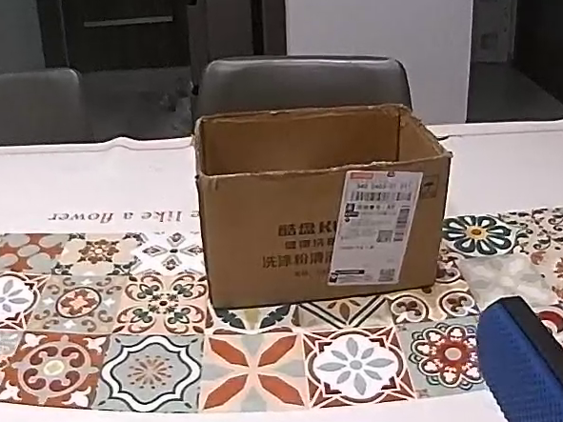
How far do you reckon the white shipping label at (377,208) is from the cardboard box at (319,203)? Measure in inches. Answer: It comes to 2.2 in.
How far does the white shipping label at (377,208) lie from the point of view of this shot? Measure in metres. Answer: Close to 0.527 m.
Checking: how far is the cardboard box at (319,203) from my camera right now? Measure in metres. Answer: It's roughly 0.521 m from the lens.
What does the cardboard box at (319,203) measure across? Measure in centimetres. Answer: Roughly 23.0 cm.
